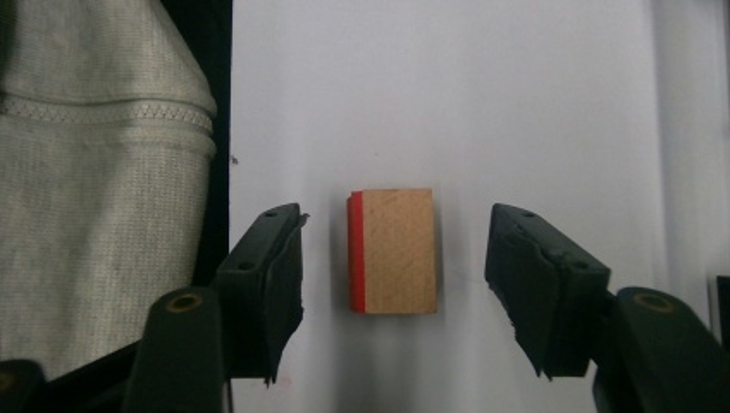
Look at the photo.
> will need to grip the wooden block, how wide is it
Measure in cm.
Edge to edge, the wooden block spans 2.4 centimetres.
